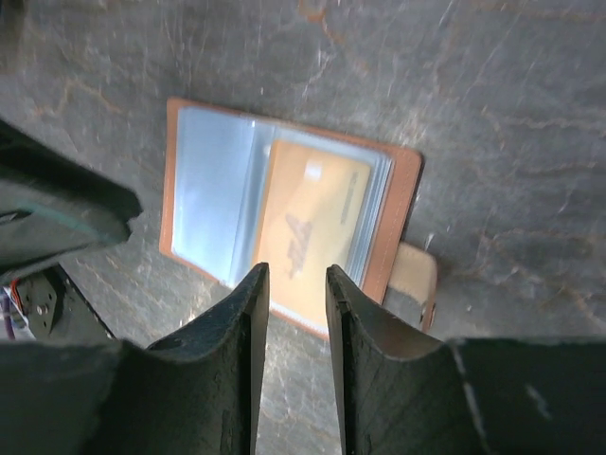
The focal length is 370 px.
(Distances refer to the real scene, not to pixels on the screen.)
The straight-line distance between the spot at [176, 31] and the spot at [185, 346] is twenty-two centimetres.
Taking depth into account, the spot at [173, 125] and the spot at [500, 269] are twenty centimetres apart.
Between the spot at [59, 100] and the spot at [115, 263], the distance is fifteen centimetres.
